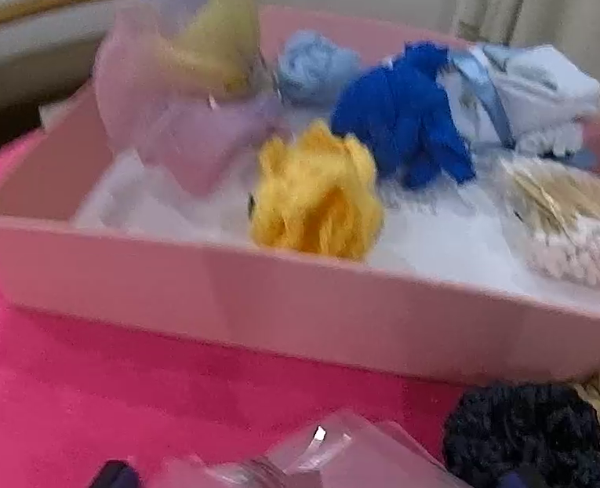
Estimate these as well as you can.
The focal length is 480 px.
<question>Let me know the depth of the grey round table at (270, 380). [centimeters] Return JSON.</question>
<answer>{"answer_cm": null}</answer>
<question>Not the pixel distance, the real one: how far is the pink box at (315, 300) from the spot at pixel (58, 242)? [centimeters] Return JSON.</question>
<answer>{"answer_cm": 7.5}</answer>
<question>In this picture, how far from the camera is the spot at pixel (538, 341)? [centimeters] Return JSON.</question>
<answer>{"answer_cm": 12.2}</answer>
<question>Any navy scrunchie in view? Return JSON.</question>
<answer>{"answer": true}</answer>
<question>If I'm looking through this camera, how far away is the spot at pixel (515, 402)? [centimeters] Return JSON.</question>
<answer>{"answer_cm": 11.6}</answer>
